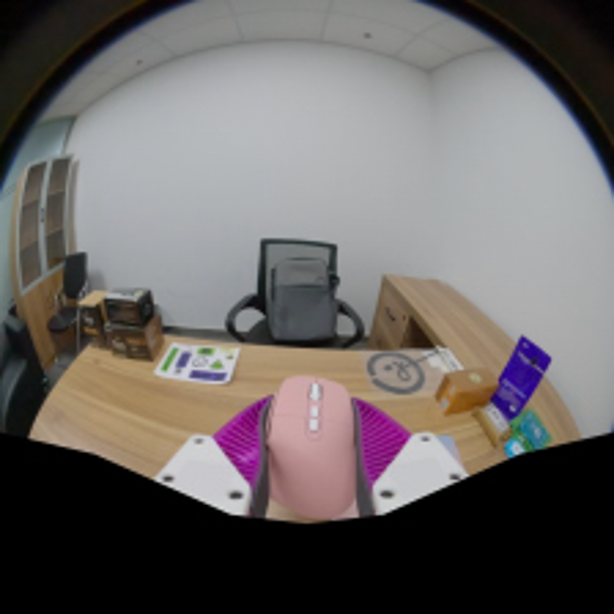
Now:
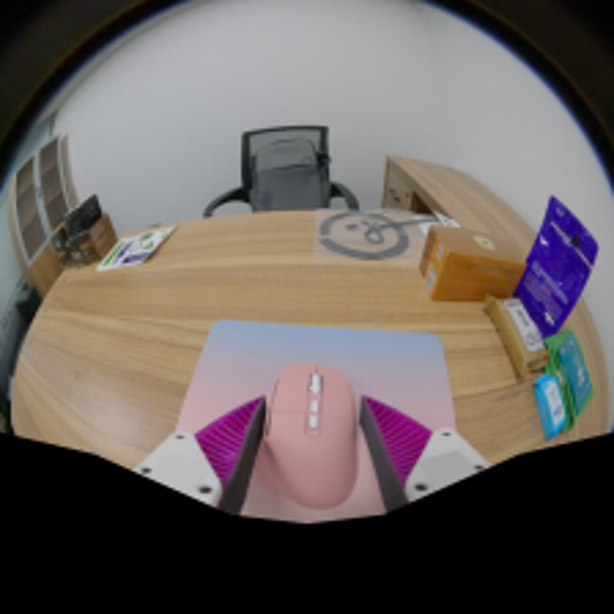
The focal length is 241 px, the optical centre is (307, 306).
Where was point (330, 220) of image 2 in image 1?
[372, 360]
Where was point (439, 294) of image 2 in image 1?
[449, 412]
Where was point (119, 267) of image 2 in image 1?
[187, 380]
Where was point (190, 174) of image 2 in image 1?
[196, 262]
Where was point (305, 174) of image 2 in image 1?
[318, 293]
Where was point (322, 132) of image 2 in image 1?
[332, 250]
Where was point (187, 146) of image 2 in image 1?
[197, 233]
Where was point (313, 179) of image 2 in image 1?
[325, 299]
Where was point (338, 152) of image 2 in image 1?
[336, 263]
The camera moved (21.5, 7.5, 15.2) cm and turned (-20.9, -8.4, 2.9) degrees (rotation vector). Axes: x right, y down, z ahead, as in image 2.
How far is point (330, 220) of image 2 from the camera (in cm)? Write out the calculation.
Match in image 1: (372, 360)
Lens distortion: small
With the camera's turn undone = (372, 360) rotated by (20.9, 8.4, -2.9) degrees = (412, 267)
Parallax in x = 412 - 330 = 82 px
Pixels from centre = 412 - 307 = 105 px
Depth = (focal length * move right - pixels from centre * move ahead) / parallax = (241 * 21.5 - 105 * 15.2) / 82 = (5181.5 - 1596) / 82 = 3585.5 / 82 = 43.7 cm
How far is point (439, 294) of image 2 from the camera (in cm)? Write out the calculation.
Match in image 1: (449, 412)
Lens distortion: too large to triangulate
Depth by eye ≈ 27.4 cm
